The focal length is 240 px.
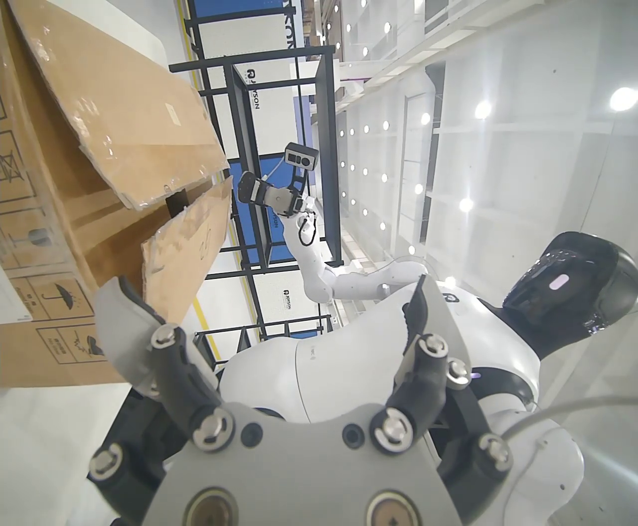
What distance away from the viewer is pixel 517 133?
3.728m

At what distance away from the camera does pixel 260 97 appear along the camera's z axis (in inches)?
101.45

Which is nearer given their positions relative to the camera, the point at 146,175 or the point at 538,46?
the point at 146,175

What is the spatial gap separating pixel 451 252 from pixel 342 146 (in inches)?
171.14

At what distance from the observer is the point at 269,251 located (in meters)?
1.235

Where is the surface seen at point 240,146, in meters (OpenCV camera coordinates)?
(-0.234, -0.436, 0.854)

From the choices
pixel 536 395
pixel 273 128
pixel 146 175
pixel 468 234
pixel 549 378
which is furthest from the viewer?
pixel 468 234

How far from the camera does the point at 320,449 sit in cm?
5.5

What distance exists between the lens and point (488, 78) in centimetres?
385.8

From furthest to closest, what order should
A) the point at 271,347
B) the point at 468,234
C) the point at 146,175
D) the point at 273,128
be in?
the point at 468,234
the point at 273,128
the point at 271,347
the point at 146,175

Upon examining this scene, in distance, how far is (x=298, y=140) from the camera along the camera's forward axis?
9.249 feet

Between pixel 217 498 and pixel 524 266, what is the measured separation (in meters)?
5.630

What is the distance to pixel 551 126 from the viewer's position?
10.821ft

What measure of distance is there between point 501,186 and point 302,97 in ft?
12.838

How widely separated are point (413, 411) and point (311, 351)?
48.9 centimetres

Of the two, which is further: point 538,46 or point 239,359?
point 538,46

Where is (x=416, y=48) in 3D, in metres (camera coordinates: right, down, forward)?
(2.146, -4.213, 4.304)

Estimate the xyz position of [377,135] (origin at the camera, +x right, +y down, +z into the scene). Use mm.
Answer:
(1917, -3488, 6237)

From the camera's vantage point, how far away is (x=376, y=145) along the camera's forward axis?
6.331 meters

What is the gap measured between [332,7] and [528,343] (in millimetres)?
7579

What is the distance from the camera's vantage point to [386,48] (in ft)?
16.327

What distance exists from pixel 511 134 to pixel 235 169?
457.9cm

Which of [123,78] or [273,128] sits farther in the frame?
[273,128]
